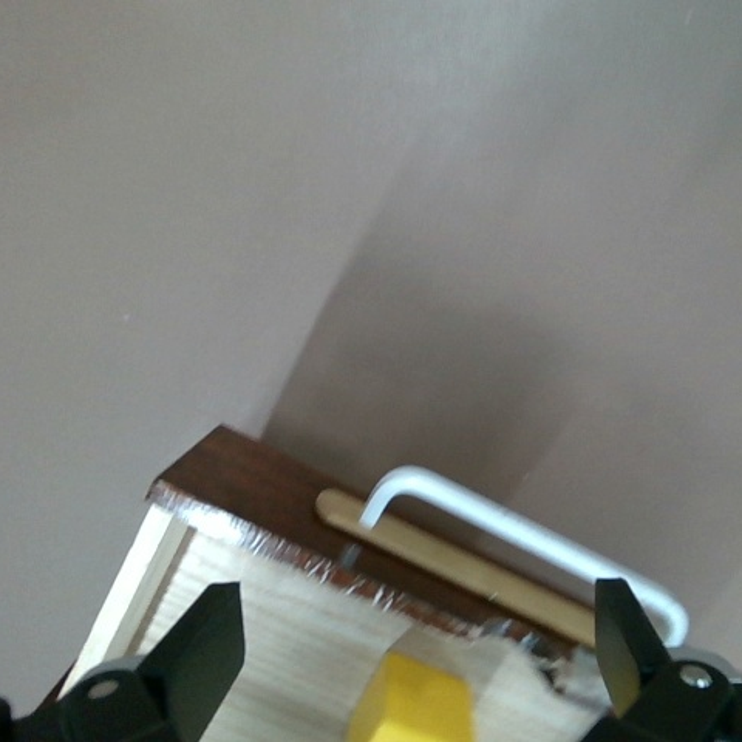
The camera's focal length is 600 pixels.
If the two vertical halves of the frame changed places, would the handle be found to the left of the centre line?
yes
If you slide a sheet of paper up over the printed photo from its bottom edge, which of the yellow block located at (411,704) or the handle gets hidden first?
the yellow block
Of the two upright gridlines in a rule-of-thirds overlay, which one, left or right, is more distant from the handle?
left
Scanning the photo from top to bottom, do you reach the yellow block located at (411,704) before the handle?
no
